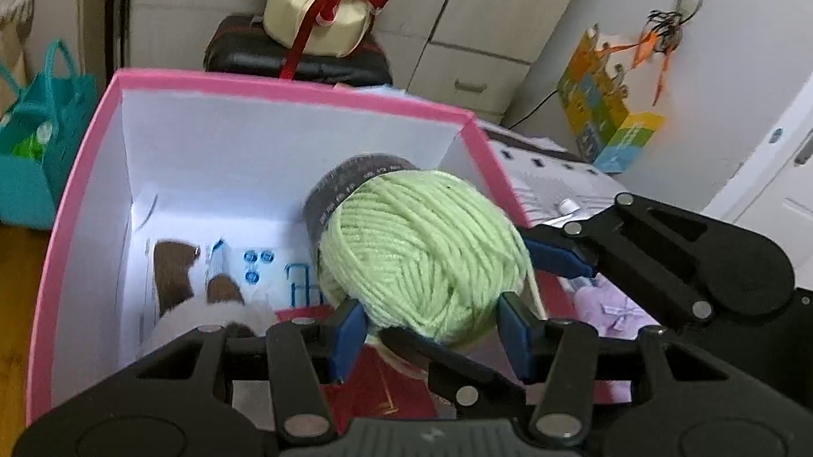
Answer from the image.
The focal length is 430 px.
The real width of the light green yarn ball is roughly 6.7 cm.
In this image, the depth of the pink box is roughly 22.2 cm.
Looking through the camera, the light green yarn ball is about 14.9 cm away.
